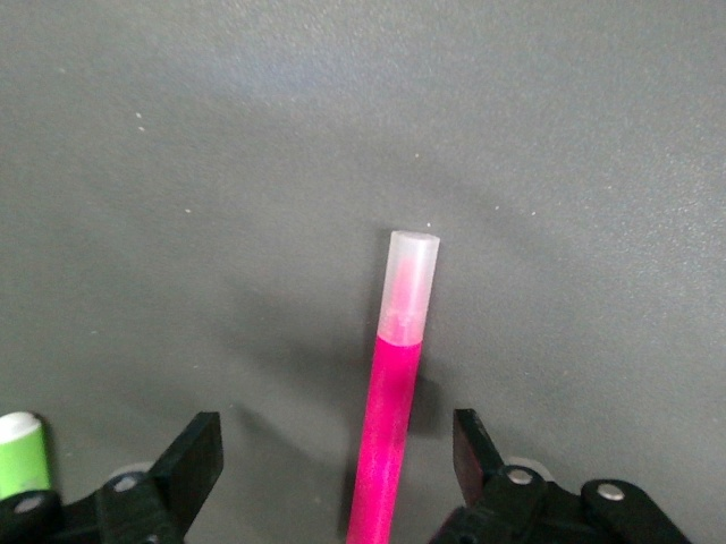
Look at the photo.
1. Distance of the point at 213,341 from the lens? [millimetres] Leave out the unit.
155
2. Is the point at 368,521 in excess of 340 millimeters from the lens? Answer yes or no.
No
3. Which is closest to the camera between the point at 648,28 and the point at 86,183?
point at 648,28
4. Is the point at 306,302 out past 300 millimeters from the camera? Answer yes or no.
No
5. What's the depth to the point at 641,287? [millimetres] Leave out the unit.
137
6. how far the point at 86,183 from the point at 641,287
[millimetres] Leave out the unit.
183
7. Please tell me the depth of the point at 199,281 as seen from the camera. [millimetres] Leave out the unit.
150
